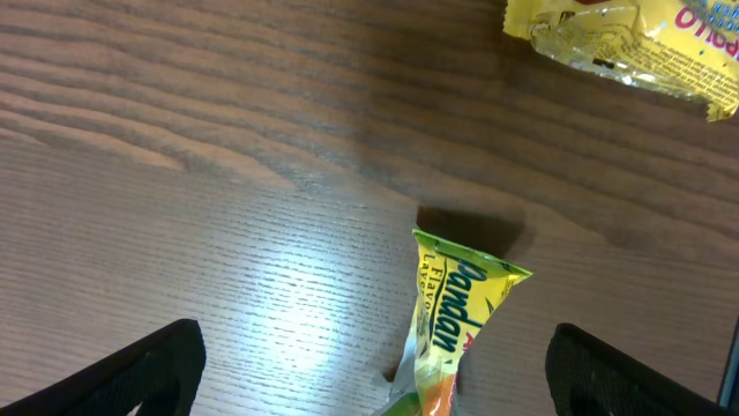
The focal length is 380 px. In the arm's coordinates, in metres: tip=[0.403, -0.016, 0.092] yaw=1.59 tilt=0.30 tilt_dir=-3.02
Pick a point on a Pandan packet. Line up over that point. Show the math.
Pandan packet: at (465, 279)
Spot straight below the gripper: (376, 243)
Error right in the image ≈ 0.041 m
Error up in the image ≈ -0.009 m
Image right, in the arm's axes = (cos(yaw), sin(yaw)) = (cos(1.59), sin(1.59)) = (-0.019, 1.000)
Image up, in the arm's axes = (-sin(yaw), cos(yaw)) = (-1.000, -0.019)
Move = error right × image right + error up × image up = 0.041 × (-0.019, 1.000) + (-0.009) × (-1.000, -0.019) = (0.008, 0.041) m
Target = tip + move = (0.403, -0.016) + (0.008, 0.041) = (0.411, 0.025) m
Distance to move = √(0.008² + 0.041²) = 0.042 m
Lined up before moving (within 0.02 m)? 0.042 ≥ 0.02, so no
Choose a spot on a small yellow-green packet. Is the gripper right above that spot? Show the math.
Small yellow-green packet: at (658, 45)
Spot straight below the gripper: (376, 243)
Error right in the image ≈ 0.115 m
Error up in the image ≈ 0.091 m
Image right, in the arm's axes = (cos(yaw), sin(yaw)) = (cos(1.59), sin(1.59)) = (-0.019, 1.000)
Image up, in the arm's axes = (-sin(yaw), cos(yaw)) = (-1.000, -0.019)
Move = error right × image right + error up × image up = 0.115 × (-0.019, 1.000) + 0.091 × (-1.000, -0.019) = (-0.093, 0.113) m
Target = tip + move = (0.403, -0.016) + (-0.093, 0.113) = (0.310, 0.097) m
Distance to move = √((-0.093)² + 0.113²) = 0.146 m
Lined up (within 0.02 m)? 0.146 ≥ 0.02, so no
